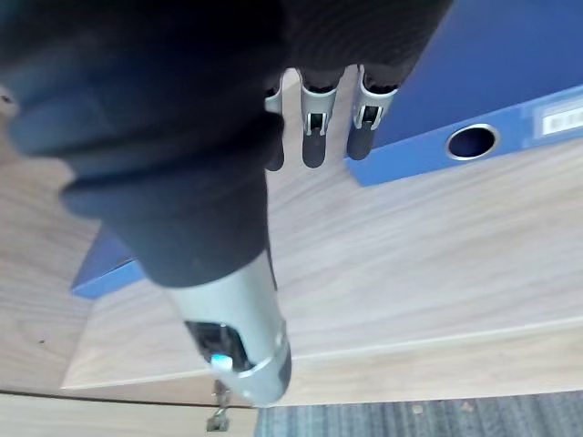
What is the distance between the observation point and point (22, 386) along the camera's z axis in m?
0.34

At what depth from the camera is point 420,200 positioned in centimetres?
19.5

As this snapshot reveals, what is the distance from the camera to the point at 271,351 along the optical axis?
0.240 ft

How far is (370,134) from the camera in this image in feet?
0.51

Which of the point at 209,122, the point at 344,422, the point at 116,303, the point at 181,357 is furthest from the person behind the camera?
the point at 344,422

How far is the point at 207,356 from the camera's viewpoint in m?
0.07

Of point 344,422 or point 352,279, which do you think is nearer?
point 352,279

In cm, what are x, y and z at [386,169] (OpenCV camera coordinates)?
(7.9, -4.5, 21.1)

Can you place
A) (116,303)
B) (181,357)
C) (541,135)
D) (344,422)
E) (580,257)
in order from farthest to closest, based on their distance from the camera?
(344,422), (116,303), (181,357), (541,135), (580,257)

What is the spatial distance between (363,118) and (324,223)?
4.40 inches

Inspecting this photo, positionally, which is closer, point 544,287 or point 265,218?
point 265,218

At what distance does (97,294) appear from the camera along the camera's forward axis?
433 millimetres

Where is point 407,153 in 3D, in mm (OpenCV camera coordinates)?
(88, -53, 195)

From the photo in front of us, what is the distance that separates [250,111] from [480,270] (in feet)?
0.53

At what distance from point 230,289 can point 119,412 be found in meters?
0.51

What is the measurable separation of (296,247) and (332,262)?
0.04 m

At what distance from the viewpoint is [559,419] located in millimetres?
392

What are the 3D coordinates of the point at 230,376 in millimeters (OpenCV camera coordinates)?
(-14, 38, 72)

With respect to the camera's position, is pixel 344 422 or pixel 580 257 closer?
pixel 580 257

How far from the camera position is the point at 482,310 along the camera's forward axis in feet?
0.47

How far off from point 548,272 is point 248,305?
0.15 m

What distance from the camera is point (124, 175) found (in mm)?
44

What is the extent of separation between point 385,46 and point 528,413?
1.974ft
